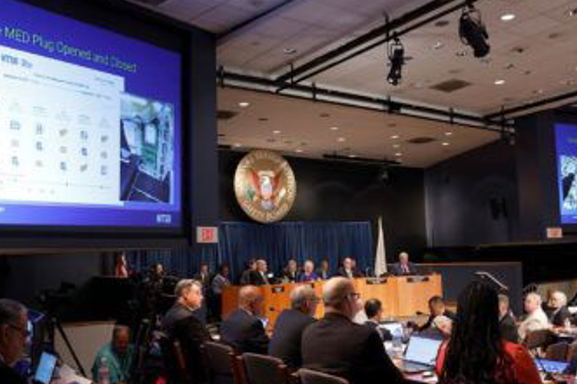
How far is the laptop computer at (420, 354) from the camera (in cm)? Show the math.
Edge pixels: (404, 364), (443, 341)
True span: about 36.2 cm
Span in the image = sqrt((443 - 404)^2 + (364 - 341)^2) = 45 px
Focal length: about 590 px
Depth = focal length * true span / span in the image = 590 * 36.2 / 45 = 474.6 cm
